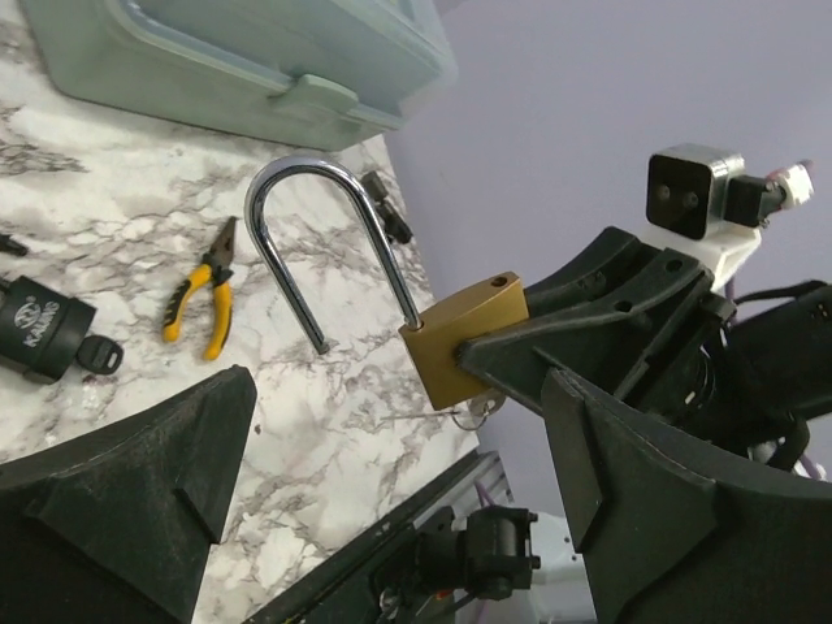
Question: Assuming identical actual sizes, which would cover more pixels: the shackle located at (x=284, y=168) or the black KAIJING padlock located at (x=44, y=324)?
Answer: the shackle

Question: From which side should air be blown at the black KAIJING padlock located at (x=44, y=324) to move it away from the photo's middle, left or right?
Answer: right

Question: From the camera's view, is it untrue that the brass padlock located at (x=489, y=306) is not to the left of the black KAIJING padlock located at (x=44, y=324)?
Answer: no

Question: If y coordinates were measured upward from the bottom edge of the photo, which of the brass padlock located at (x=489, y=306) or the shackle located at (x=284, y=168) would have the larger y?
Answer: the shackle

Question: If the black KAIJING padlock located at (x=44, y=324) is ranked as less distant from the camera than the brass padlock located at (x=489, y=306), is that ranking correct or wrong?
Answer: wrong

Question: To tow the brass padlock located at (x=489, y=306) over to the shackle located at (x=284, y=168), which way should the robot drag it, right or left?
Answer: left

